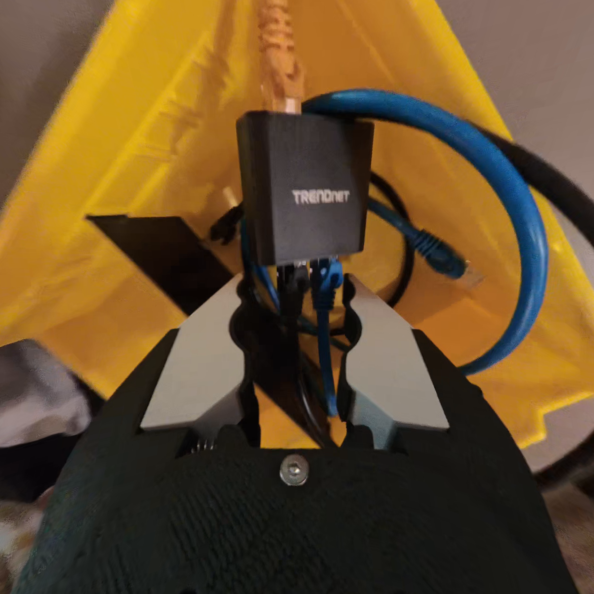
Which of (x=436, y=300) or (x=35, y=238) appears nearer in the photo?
(x=35, y=238)

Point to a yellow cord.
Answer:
(280, 64)

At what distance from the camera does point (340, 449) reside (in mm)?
53

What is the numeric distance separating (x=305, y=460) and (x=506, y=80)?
0.712ft

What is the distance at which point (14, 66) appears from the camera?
0.178m

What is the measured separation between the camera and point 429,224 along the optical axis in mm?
150

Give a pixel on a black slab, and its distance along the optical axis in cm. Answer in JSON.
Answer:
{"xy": [166, 251], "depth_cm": 15.5}

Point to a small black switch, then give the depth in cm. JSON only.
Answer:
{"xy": [305, 186], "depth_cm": 8.7}

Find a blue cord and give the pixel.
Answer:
(326, 289)

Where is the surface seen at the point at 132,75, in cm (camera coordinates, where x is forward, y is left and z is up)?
(8.4, 5.6, 7.5)

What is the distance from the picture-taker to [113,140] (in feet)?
0.324

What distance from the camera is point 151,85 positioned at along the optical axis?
9.2cm

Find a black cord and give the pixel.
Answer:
(291, 305)

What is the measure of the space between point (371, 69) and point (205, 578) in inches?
5.67

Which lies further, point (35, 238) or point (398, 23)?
point (35, 238)

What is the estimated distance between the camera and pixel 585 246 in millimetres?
166

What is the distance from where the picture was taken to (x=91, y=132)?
9.1cm

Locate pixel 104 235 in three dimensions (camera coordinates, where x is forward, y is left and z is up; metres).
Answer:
(0.126, 0.097, 0.031)

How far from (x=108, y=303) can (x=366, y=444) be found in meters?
0.256

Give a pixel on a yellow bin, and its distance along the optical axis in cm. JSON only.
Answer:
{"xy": [128, 144], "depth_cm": 10.5}

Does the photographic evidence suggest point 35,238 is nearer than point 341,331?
Yes

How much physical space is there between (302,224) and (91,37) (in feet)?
0.698

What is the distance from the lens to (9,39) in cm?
17.2
